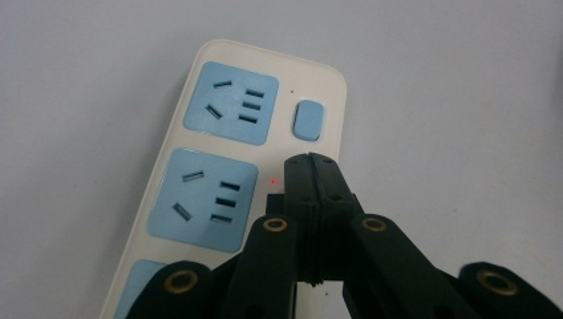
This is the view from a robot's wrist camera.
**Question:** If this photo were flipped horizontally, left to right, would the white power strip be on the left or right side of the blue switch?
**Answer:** right

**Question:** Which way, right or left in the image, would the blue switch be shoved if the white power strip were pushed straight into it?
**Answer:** right

